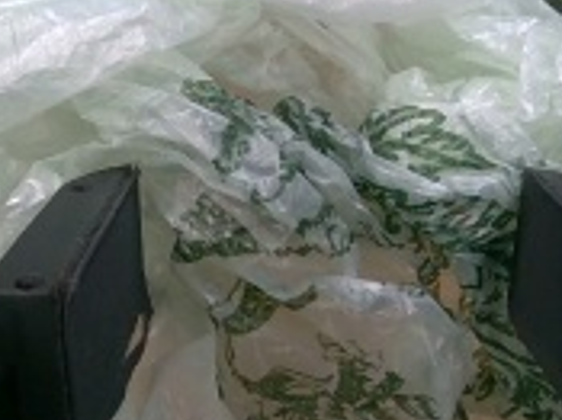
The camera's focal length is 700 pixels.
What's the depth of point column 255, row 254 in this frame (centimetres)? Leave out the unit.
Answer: 10.6
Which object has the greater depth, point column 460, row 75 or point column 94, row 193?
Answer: point column 460, row 75
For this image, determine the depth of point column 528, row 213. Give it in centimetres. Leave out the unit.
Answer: 9.7
